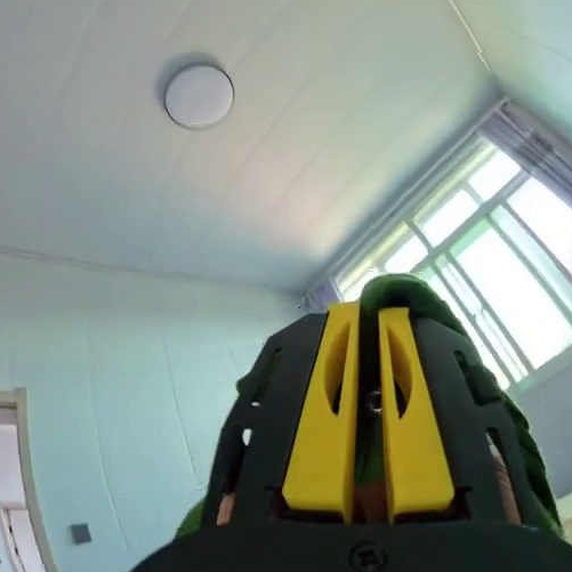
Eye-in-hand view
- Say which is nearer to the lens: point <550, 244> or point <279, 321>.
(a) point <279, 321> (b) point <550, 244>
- (b)
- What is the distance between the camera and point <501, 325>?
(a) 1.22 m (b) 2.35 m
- (b)
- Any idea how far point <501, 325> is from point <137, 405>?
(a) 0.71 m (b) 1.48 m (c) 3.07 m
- (c)
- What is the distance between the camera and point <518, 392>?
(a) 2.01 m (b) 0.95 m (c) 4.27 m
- (a)
